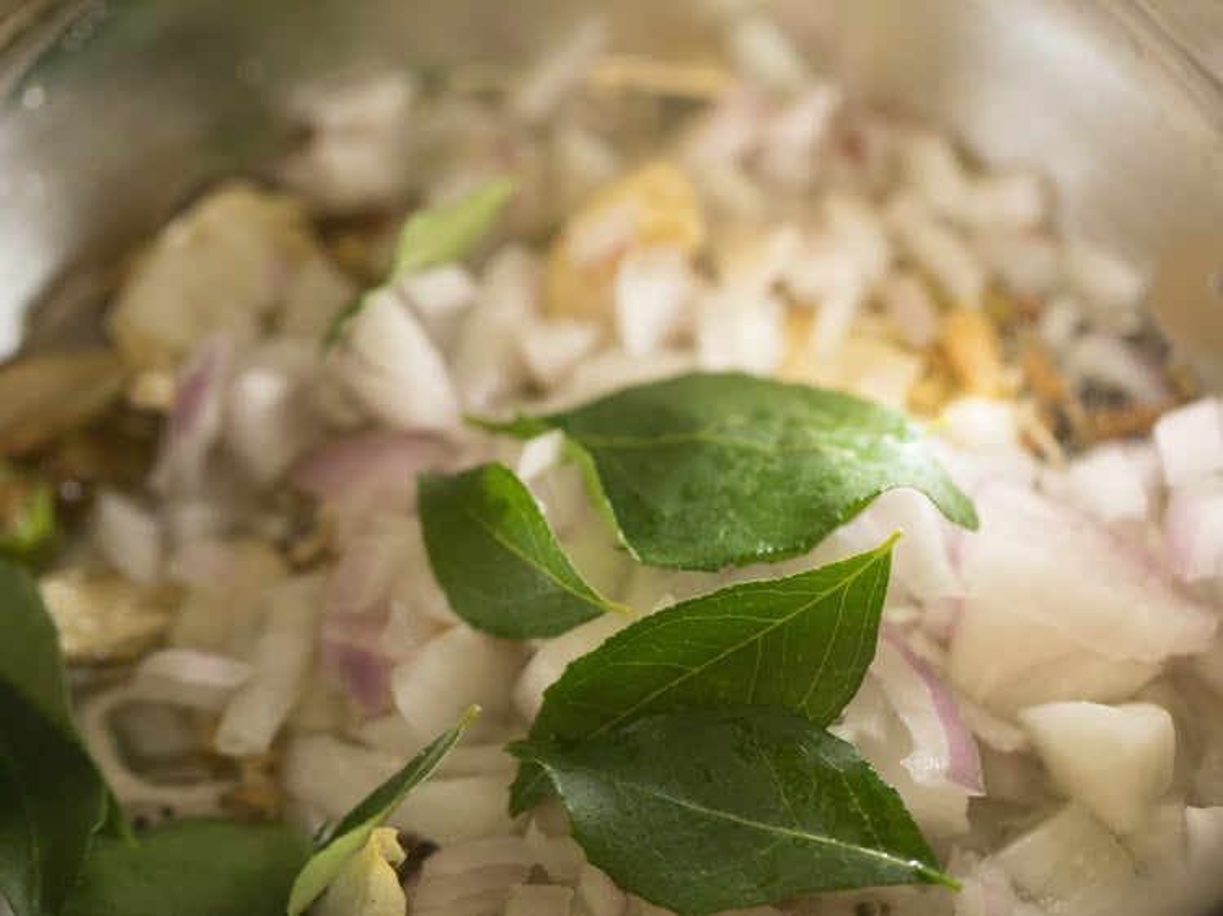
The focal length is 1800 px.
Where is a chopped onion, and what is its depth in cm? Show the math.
Position in the image: (273, 670)
Opposite edges: (240, 755), (312, 576)
Size in the image = sqrt((312 - 240)**2 + (755 - 576)**2) = 193 px
Actual size ~ 1.7 cm
Distance = focal length * actual size / size in the image = 1800 * 1.7 / 193 = 15.9 cm
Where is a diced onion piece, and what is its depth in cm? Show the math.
Position in the image: (370, 768)
Opposite edges: (284, 761), (512, 822)
Size in the image = sqrt((512 - 284)**2 + (822 - 761)**2) = 236 px
Actual size ~ 1.9 cm
Distance = focal length * actual size / size in the image = 1800 * 1.9 / 236 = 14.5 cm
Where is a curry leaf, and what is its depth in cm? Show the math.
Position in the image: (741, 466)
Opposite edges: (491, 427), (951, 481)
Size in the image = sqrt((951 - 491)**2 + (481 - 427)**2) = 463 px
Actual size ~ 3.7 cm
Distance = focal length * actual size / size in the image = 1800 * 3.7 / 463 = 14.4 cm
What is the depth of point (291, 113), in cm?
19.7
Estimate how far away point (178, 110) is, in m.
0.189
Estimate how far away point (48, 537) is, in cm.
17.3
